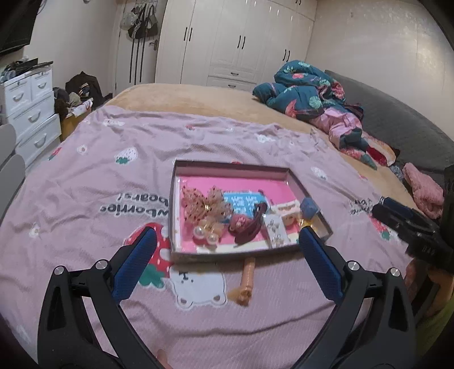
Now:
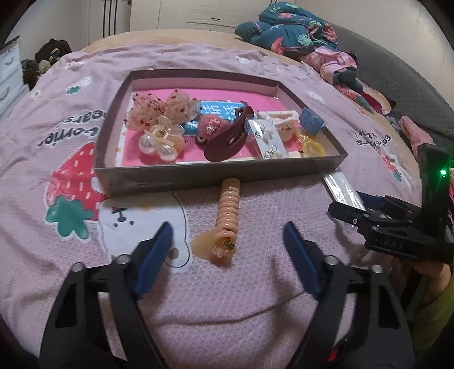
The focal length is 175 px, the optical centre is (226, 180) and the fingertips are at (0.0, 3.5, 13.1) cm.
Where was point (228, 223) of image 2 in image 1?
[248, 283]
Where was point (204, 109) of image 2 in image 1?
[232, 201]
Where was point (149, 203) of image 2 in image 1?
[202, 269]
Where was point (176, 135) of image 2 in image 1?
[218, 229]
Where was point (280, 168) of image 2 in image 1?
[280, 250]
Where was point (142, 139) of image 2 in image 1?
[196, 229]
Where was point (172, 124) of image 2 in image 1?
[215, 221]
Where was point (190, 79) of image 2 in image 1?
[220, 170]
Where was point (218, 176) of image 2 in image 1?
[243, 257]
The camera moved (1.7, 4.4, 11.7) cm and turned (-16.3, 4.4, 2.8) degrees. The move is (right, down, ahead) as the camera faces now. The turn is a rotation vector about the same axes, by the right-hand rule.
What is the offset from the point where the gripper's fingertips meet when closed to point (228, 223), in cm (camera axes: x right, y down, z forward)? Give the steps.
Same point in image 1: (248, 283)
Lens distortion: too large to triangulate
Depth by eye ≈ 12.9 cm
Right of the camera = (x - centre x) · depth / focal length = (228 - 226) · 12.9 / 175 = 0.1 cm
Down from the camera = (y - centre y) · depth / focal length = (223 - 180) · 12.9 / 175 = 3.2 cm
From the fingertips = (right, down, depth) - fingertips = (0.1, 3.2, 12.9) - (0.0, 3.5, 13.1) = (0.1, -0.3, -0.2) cm
Would closing now pinch that exact spot? yes
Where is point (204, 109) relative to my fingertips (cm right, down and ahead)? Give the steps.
Same point in image 1: (232, 201)
Lens distortion: too large to triangulate
Depth by eye ≈ 23.9 cm
Right of the camera ≈ -3.3 cm
Down from the camera ≈ -10.5 cm
From the fingertips = (right, down, depth) - fingertips = (-3.3, -10.5, 23.9) - (0.0, 3.5, 13.1) = (-3.3, -14.0, 10.8) cm
Would closing now pinch that exact spot? no
